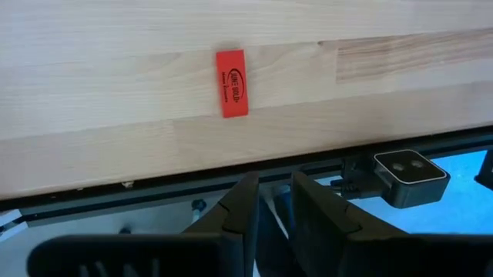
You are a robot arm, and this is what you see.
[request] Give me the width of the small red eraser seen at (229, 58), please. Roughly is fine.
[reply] 2 cm
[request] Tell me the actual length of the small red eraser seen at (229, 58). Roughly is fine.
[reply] 5 cm
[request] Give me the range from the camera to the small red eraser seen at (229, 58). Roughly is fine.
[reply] 18 cm
